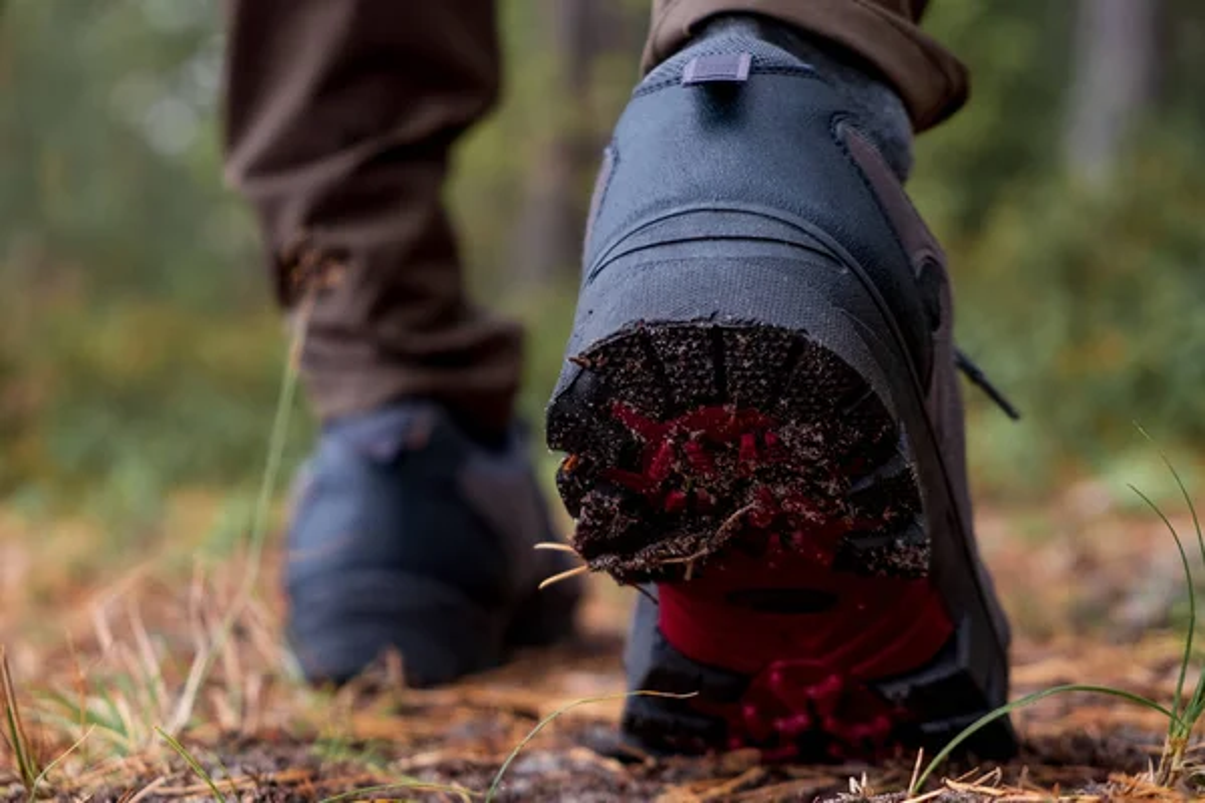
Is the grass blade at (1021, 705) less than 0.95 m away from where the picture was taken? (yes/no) Yes.
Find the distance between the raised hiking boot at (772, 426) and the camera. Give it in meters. Around 0.472 m.
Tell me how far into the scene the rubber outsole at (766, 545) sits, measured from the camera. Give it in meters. The depth is 0.494 m.
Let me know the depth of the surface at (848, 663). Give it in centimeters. Somewhere near 53.9 cm.
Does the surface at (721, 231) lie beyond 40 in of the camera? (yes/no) No.
